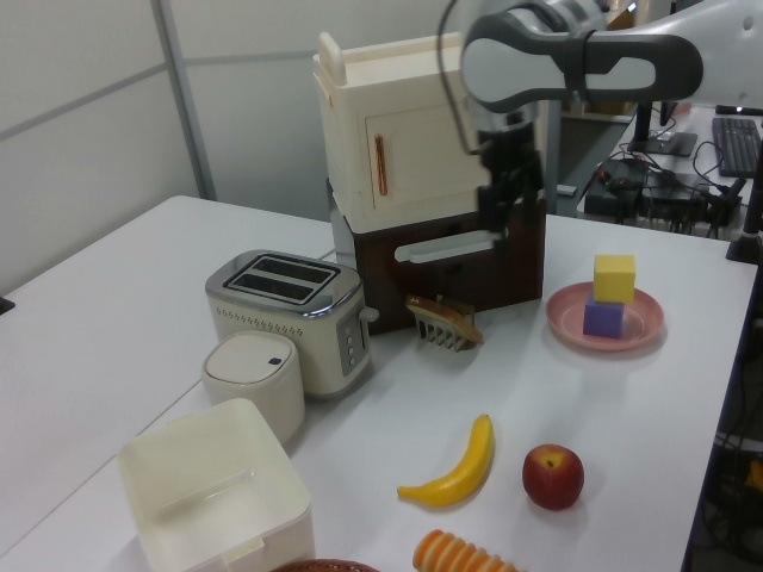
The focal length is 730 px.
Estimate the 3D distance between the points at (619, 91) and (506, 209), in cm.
28.9
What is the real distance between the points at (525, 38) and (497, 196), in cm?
24.3
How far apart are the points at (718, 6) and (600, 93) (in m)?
0.121
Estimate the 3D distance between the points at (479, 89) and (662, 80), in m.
0.192
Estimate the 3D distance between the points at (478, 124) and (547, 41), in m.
0.214
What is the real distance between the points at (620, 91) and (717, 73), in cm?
8.3
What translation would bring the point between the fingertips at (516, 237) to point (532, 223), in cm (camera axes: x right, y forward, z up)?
2.7, 2.6, 2.2
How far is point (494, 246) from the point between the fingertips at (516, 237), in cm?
5.8
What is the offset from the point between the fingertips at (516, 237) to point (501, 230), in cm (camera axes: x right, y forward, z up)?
-3.1, -5.6, 0.6
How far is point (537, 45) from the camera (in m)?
0.718
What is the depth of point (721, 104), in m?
0.667
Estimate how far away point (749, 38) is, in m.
0.619
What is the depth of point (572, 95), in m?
0.718
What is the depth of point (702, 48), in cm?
63.5
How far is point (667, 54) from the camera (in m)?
0.643
